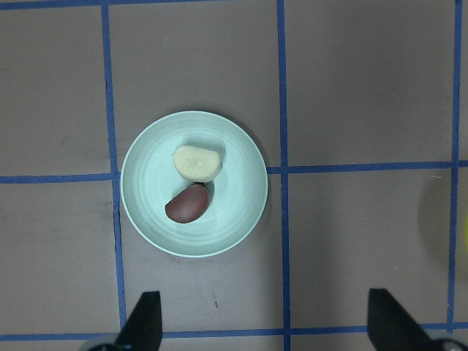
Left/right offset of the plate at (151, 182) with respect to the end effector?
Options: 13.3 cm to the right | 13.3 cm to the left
13.3 cm to the left
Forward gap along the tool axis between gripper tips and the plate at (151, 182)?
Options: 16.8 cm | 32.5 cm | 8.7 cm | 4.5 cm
32.5 cm
